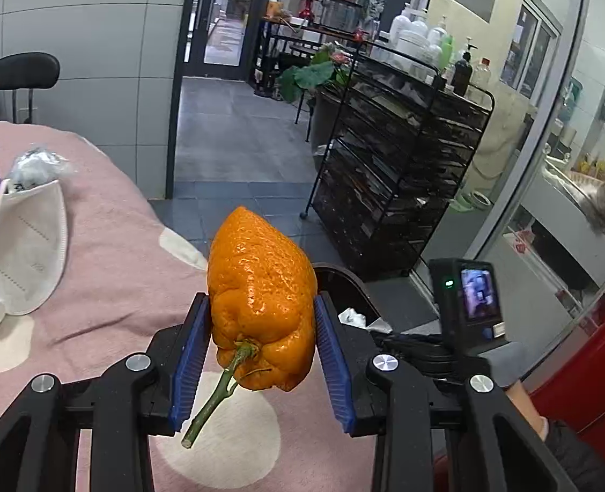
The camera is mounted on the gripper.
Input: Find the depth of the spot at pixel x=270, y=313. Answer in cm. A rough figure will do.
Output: 10 cm
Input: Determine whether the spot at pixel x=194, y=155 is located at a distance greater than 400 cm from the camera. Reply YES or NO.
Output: NO
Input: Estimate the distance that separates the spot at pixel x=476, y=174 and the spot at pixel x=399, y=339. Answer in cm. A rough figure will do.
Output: 242 cm
